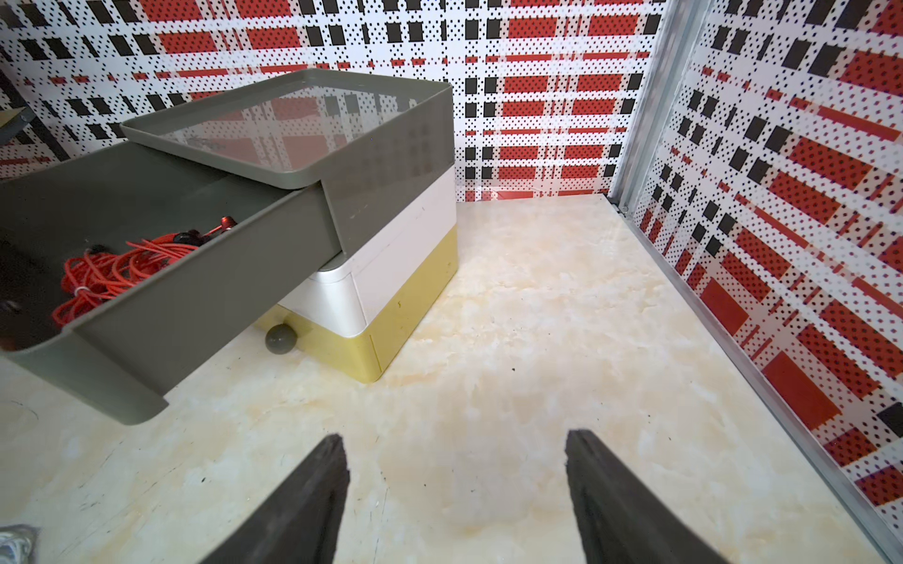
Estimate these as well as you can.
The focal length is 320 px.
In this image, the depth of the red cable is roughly 20 cm.
